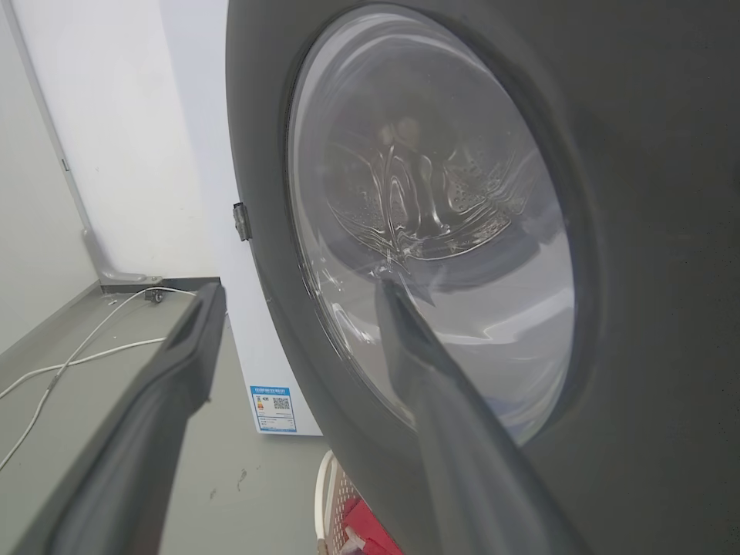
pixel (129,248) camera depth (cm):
114.3
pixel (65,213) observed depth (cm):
101.0
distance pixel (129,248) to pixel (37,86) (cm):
51.9
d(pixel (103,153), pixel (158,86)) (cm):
27.6
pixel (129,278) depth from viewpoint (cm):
116.6
